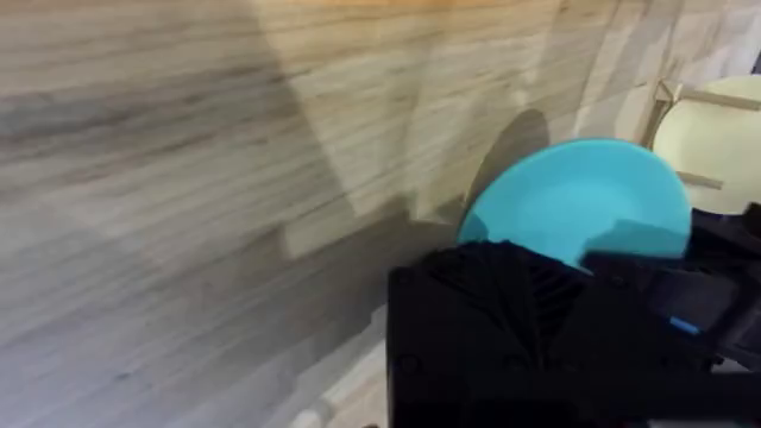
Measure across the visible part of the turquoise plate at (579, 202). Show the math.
Real size ≈ 10.2 cm
Edge pixels: (473, 203), (689, 203)
Size in the image = 689 − 473 = 216 px
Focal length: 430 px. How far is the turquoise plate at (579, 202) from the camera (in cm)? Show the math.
Distance from the camera = focal length × real size / size in the image = 430 × 10.2 / 216 = 20.3 cm
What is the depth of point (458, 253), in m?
0.181
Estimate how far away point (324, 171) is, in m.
0.129
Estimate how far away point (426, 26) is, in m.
0.138
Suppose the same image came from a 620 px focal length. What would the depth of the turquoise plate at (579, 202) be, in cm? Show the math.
Distance from the camera = focal length × real size / size in the image = 620 × 10.2 / 216 = 29.3 cm
